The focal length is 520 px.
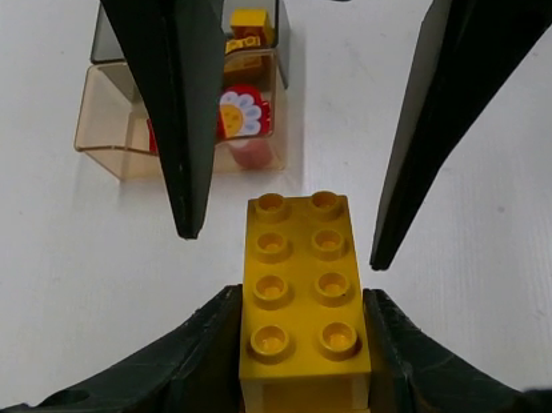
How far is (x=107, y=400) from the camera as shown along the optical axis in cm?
7.4

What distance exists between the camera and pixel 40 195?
48.8 cm

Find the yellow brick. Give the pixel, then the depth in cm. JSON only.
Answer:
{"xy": [303, 275], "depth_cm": 14.1}

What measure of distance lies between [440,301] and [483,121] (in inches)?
6.26

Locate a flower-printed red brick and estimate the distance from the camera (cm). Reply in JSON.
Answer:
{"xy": [243, 116], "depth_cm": 43.7}

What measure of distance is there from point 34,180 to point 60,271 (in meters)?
0.10

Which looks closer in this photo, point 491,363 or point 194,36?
point 194,36

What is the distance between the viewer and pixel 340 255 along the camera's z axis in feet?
0.47

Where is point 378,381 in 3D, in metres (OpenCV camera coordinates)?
(0.020, 0.035, 0.101)

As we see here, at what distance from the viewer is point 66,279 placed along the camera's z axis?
44.9cm

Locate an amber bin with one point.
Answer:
(114,145)

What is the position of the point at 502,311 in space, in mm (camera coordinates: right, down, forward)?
(166, 77, 366)

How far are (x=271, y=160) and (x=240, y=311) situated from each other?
0.30 metres

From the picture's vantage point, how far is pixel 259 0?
0.47 meters

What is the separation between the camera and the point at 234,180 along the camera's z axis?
45.3cm

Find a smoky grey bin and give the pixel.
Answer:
(114, 39)

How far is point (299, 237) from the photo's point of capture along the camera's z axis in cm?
15.1

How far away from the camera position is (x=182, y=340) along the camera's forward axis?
104 millimetres

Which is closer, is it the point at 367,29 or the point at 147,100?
the point at 147,100

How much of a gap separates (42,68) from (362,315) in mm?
514

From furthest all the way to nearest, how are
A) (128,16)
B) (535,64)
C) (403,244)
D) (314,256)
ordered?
(535,64) > (403,244) > (314,256) > (128,16)
